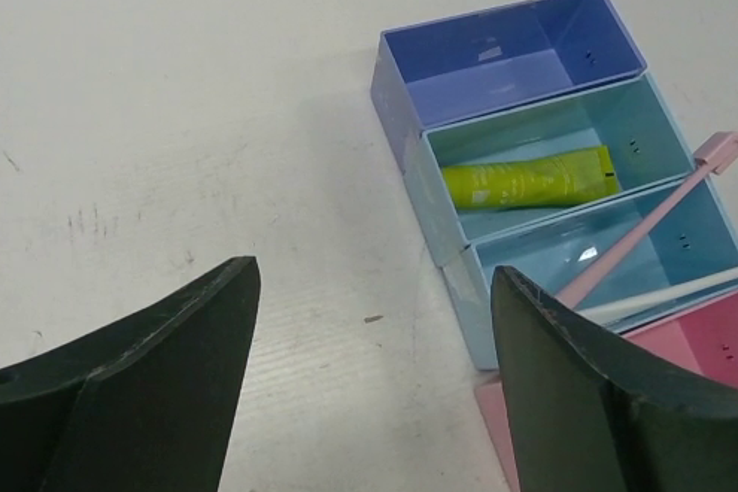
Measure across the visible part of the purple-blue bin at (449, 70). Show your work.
Real size ≈ 17.8 cm
Edges: (376, 109), (615, 11)
Size in pixels = √((615 - 376)² + (109 - 11)²) = 258 px
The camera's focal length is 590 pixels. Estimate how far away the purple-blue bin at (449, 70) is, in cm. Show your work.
Depth = focal length × real size / size in pixels = 590 × 17.8 / 258 = 40.7 cm
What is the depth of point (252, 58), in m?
0.431
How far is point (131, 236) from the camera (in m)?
0.374
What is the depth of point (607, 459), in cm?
6.7
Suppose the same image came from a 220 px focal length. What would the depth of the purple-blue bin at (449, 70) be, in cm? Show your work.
Depth = focal length × real size / size in pixels = 220 × 17.8 / 258 = 15.2 cm
